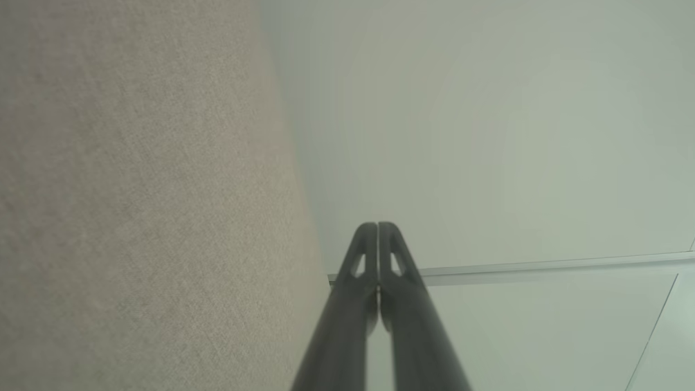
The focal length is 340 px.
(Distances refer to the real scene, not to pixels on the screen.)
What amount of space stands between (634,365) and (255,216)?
116.8 centimetres

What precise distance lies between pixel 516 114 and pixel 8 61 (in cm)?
72.0

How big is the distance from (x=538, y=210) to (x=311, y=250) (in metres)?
0.606

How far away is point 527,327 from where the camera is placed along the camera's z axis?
90.7 cm

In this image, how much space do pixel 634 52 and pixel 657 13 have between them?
6.9 cm

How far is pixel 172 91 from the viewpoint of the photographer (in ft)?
0.616

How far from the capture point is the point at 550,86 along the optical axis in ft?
2.059

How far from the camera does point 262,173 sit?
0.948 ft

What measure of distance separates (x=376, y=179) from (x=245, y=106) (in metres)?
0.524

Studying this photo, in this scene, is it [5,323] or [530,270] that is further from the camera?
[530,270]

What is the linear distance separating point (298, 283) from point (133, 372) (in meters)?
0.187

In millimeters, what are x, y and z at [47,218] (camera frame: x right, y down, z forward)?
(-102, 8, 122)

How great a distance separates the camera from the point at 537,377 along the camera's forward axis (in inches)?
38.28

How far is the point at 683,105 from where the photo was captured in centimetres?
58.2

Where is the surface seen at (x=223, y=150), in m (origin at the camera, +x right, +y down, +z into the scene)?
(-0.080, -0.029, 0.231)

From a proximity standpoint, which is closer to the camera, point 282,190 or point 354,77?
point 282,190

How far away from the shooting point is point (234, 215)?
0.767 feet

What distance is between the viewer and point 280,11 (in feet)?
2.097

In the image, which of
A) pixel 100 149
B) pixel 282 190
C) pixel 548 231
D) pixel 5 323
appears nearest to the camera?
pixel 5 323

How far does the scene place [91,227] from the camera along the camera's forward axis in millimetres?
137

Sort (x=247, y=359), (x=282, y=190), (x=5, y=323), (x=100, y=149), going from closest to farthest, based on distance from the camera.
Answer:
(x=5, y=323) → (x=100, y=149) → (x=247, y=359) → (x=282, y=190)

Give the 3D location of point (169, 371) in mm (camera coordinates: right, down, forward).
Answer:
(-85, 85, 167)

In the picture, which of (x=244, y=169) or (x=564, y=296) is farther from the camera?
(x=564, y=296)
